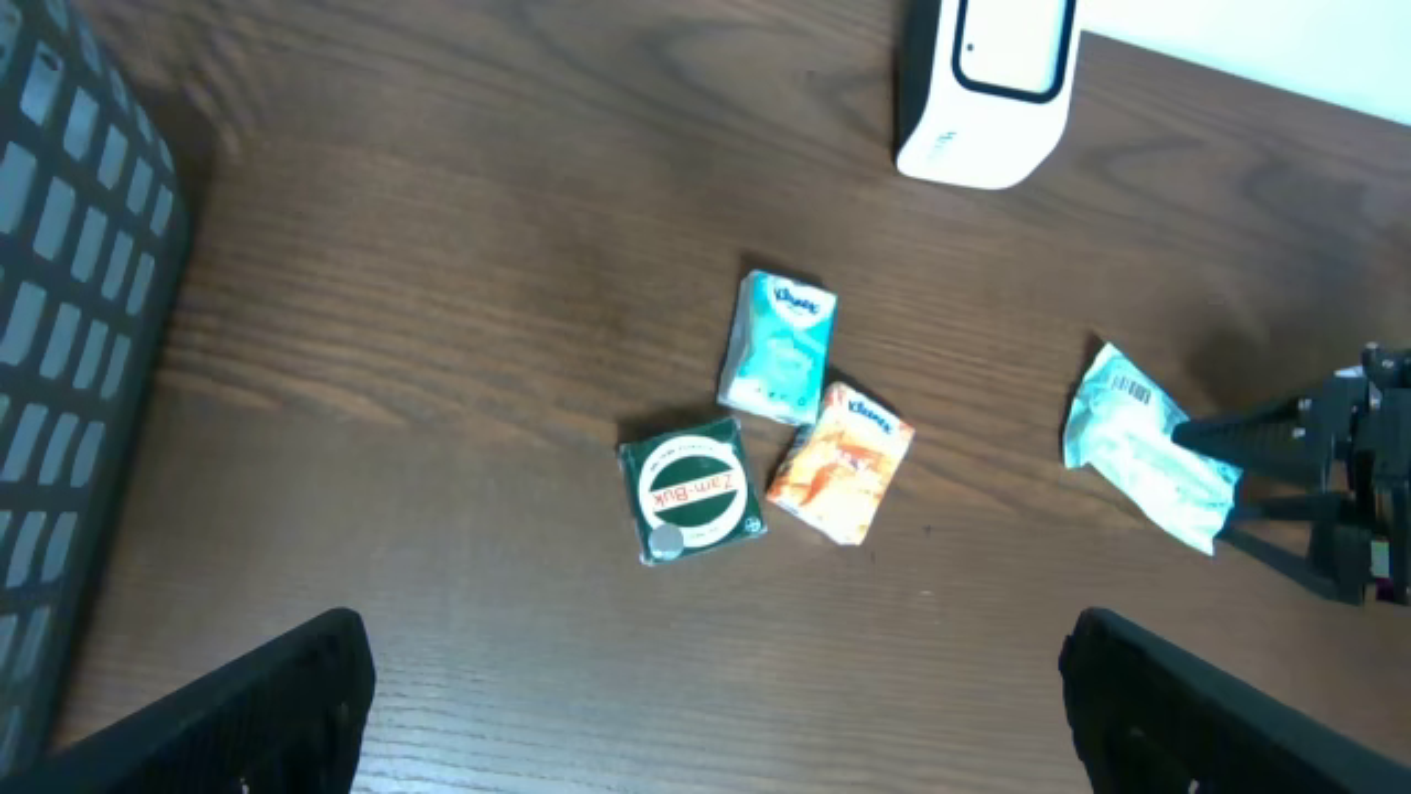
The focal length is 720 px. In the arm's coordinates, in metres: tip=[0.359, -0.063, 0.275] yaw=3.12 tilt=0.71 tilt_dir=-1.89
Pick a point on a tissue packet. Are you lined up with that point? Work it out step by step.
Tissue packet: at (1178, 484)
Going straight down, the gripper lands at: (572, 581)
Error right in the image ≈ 0.353 m
Error up in the image ≈ 0.057 m
Image right, in the arm's axes = (cos(yaw), sin(yaw)) = (cos(3.12), sin(3.12)) = (-1.000, 0.022)
Image up, in the arm's axes = (-sin(yaw), cos(yaw)) = (-0.022, -1.000)
Move = error right × image right + error up × image up = 0.353 × (-1.000, 0.022) + 0.057 × (-0.022, -1.000) = (-0.354, -0.049) m
Target = tip + move = (0.359, -0.063) + (-0.354, -0.049) = (0.005, -0.112) m
Distance to move = √((-0.354)² + (-0.049)²) = 0.357 m
Lined up (within 0.02 m)? 0.357 ≥ 0.02, so no
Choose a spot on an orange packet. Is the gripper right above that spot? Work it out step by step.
Orange packet: at (834, 475)
Going straight down, the gripper lands at: (572, 581)
Error right in the image ≈ 0.130 m
Error up in the image ≈ 0.055 m
Image right, in the arm's axes = (cos(yaw), sin(yaw)) = (cos(3.12), sin(3.12)) = (-1.000, 0.022)
Image up, in the arm's axes = (-sin(yaw), cos(yaw)) = (-0.022, -1.000)
Move = error right × image right + error up × image up = 0.130 × (-1.000, 0.022) + 0.055 × (-0.022, -1.000) = (-0.131, -0.052) m
Target = tip + move = (0.359, -0.063) + (-0.131, -0.052) = (0.228, -0.115) m
Distance to move = √((-0.131)² + (-0.052)²) = 0.141 m
Lined up (within 0.02 m)? 0.141 ≥ 0.02, so no
